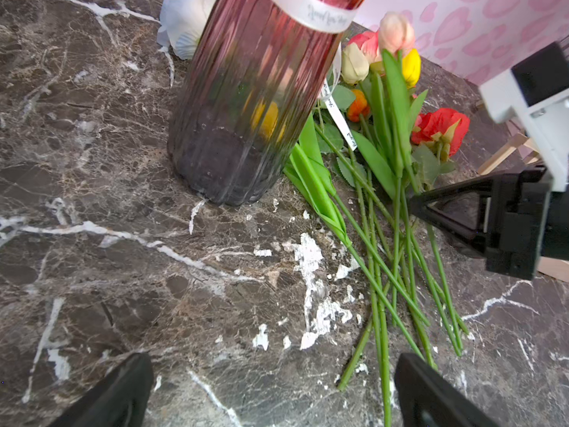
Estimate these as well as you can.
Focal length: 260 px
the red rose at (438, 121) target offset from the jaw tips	10.0 inches to the right, 1.2 inches up, 14.2 inches forward
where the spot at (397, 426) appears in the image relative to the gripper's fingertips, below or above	below
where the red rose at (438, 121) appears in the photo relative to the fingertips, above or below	above
